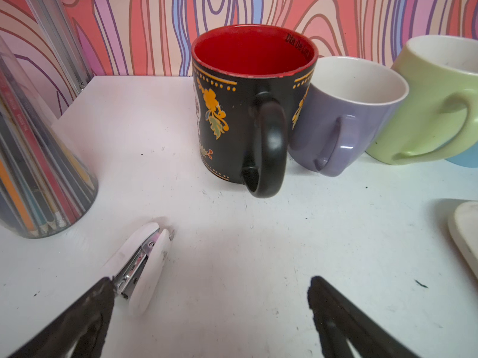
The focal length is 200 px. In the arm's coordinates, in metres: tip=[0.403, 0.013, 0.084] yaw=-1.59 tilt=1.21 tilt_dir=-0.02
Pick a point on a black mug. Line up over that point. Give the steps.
Black mug: at (254, 62)
Spot straight below the gripper: (210, 321)
Error right in the picture: about 0.049 m
Error up in the picture: about 0.203 m
Picture right, in the arm's axes = (cos(yaw), sin(yaw)) = (cos(-1.59), sin(-1.59)) = (-0.019, -1.000)
Picture up, in the arm's axes = (-sin(yaw), cos(yaw)) = (1.000, -0.019)
Move = error right * picture right + error up * picture up = 0.049 * (-0.019, -1.000) + 0.203 * (1.000, -0.019) = (0.202, -0.053) m
Goal = tip + move = (0.403, 0.013) + (0.202, -0.053) = (0.605, -0.040) m
Length of the move = sqrt(0.202^2 + (-0.053)^2) = 0.209 m
Lined up before the move (within 0.02 m)? 0.209 >= 0.02, so no
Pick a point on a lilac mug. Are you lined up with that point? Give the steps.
Lilac mug: at (357, 91)
Spot straight below the gripper: (210, 321)
Error right in the picture: about 0.160 m
Error up in the picture: about 0.180 m
Picture right, in the arm's axes = (cos(yaw), sin(yaw)) = (cos(-1.59), sin(-1.59)) = (-0.019, -1.000)
Picture up, in the arm's axes = (-sin(yaw), cos(yaw)) = (1.000, -0.019)
Move = error right * picture right + error up * picture up = 0.160 * (-0.019, -1.000) + 0.180 * (1.000, -0.019) = (0.177, -0.163) m
Goal = tip + move = (0.403, 0.013) + (0.177, -0.163) = (0.580, -0.150) m
Length of the move = sqrt(0.177^2 + (-0.163)^2) = 0.241 m
Lined up (within 0.02 m)? 0.241 >= 0.02, so no
